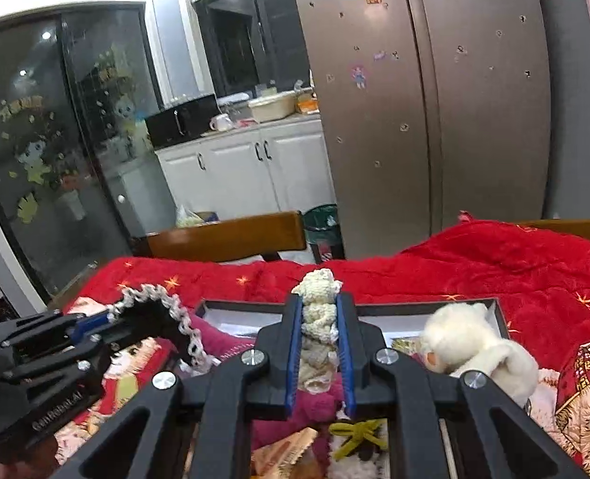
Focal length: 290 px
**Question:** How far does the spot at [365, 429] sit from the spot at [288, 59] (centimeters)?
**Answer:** 203.0 cm.

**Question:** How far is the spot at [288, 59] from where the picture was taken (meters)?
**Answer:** 1.678 m.

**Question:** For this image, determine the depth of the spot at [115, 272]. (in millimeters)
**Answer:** 503 mm.

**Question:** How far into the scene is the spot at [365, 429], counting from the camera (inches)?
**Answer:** 5.3 in.

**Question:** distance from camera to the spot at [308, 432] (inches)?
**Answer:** 5.9 in.

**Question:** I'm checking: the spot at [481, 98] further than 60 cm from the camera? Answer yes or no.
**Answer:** Yes.

